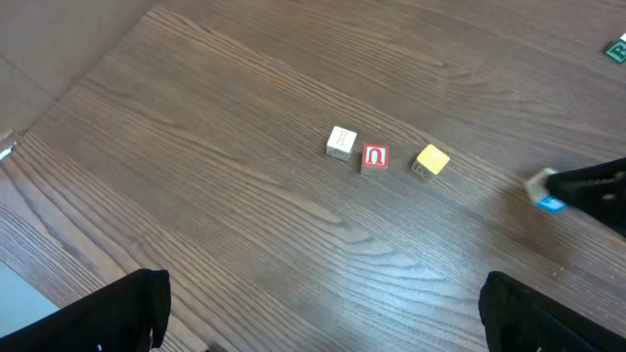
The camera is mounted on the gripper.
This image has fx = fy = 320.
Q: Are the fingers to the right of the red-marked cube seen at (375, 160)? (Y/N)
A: N
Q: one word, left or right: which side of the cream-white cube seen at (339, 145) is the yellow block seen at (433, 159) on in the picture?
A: right
